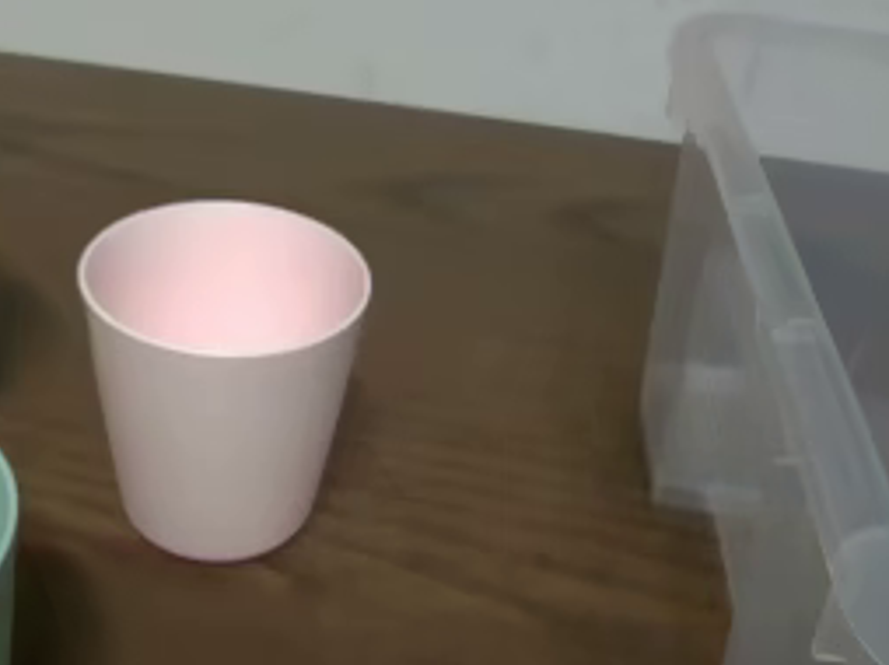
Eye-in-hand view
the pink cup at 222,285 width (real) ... 7 cm
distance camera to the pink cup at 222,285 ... 34 cm
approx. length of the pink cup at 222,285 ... 10 cm
